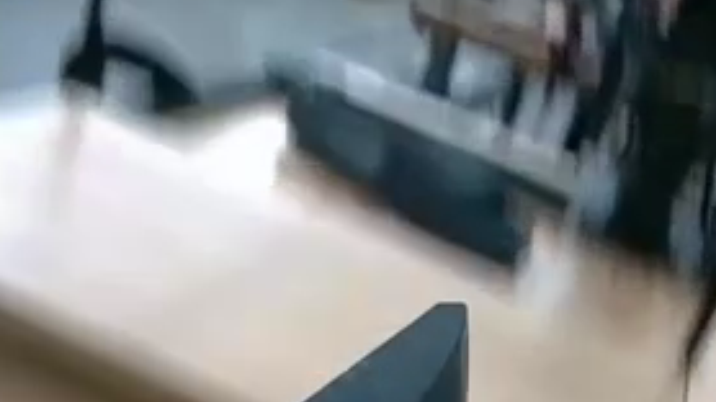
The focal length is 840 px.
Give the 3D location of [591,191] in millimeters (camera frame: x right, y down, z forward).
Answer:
(221, -9, 771)

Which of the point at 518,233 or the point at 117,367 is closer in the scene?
the point at 117,367

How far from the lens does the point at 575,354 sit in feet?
1.400

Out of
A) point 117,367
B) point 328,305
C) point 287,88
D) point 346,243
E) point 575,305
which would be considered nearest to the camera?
point 117,367

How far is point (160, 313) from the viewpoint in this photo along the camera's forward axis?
1.200ft

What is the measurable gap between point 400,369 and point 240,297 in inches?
12.34

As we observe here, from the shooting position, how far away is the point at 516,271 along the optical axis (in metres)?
0.609

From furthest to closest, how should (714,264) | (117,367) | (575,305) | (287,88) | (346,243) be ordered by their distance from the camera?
(287,88) → (714,264) → (575,305) → (346,243) → (117,367)

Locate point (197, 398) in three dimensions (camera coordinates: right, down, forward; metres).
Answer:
(-0.057, 0.073, 0.327)

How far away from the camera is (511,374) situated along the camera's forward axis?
1.280 ft

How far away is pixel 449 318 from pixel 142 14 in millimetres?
4182

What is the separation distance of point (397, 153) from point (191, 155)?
0.168m

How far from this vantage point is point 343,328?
1.284 feet

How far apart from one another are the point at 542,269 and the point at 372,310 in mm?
258

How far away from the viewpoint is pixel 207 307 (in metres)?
0.377

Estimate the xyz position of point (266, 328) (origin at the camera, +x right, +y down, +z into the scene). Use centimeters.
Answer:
(-3.7, 5.5, 37.3)

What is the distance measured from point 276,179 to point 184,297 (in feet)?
0.905

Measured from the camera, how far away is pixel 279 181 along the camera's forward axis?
652mm

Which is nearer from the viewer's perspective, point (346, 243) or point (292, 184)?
point (346, 243)

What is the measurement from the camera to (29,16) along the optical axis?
3800 mm

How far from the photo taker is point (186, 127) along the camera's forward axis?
69.9 cm

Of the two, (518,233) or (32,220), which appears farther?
(518,233)

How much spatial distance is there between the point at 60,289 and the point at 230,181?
162 millimetres
